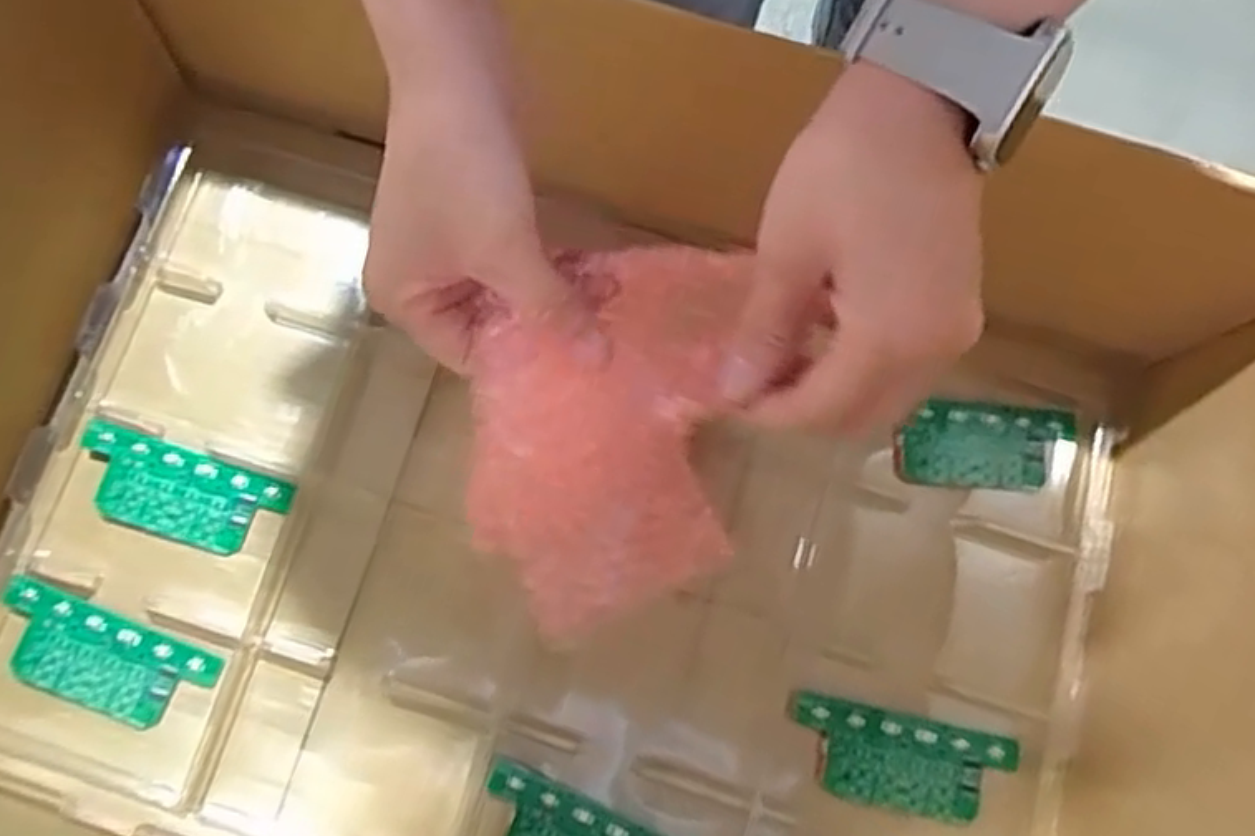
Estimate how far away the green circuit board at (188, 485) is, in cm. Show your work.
Endpoints: (81, 441), (287, 513)
Actual span ≈ 13.7 cm
Span in the image = sqrt((287 - 81)^2 + (513 - 441)^2) = 218 px
Focal length ≈ 1010 px
Depth = focal length * actual span / span in the image = 1010 * 13.7 / 218 = 63.5 cm
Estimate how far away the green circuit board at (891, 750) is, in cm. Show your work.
Endpoints: (788, 712), (1018, 768)
Actual span ≈ 13.9 cm
Span in the image = sqrt((1018 - 788)^2 + (768 - 712)^2) = 237 px
Depth = focal length * actual span / span in the image = 1010 * 13.9 / 237 = 59.2 cm
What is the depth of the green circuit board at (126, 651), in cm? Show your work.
Endpoints: (1, 593), (215, 686)
Actual span ≈ 13.8 cm
Span in the image = sqrt((215 - 1)^2 + (686 - 593)^2) = 233 px
Depth = focal length * actual span / span in the image = 1010 * 13.8 / 233 = 59.8 cm
